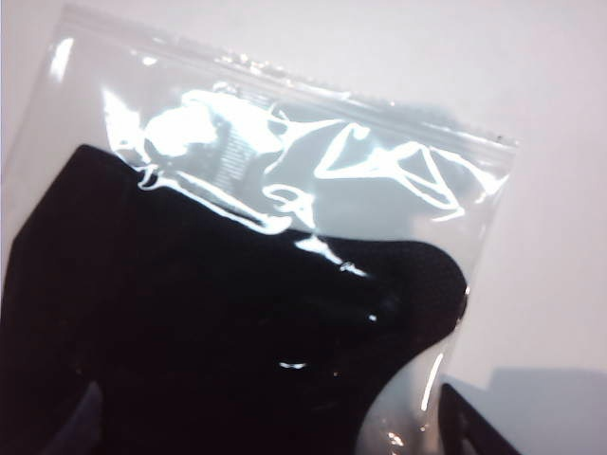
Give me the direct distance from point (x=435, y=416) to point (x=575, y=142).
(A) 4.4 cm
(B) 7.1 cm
(B) 7.1 cm
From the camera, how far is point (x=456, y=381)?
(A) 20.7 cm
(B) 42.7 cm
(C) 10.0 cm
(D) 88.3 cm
(C) 10.0 cm
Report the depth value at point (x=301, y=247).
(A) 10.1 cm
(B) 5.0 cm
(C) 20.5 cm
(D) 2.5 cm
(A) 10.1 cm
